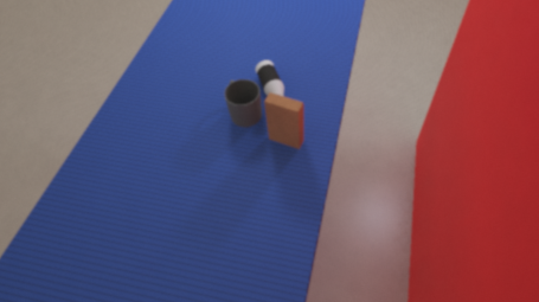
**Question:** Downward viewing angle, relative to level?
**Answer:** ~56 deg

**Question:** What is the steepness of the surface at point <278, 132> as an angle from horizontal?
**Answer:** ~90 deg

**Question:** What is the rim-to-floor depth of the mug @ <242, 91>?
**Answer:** ~0.084m

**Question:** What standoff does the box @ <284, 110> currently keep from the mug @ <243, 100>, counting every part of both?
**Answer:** ~0.044m

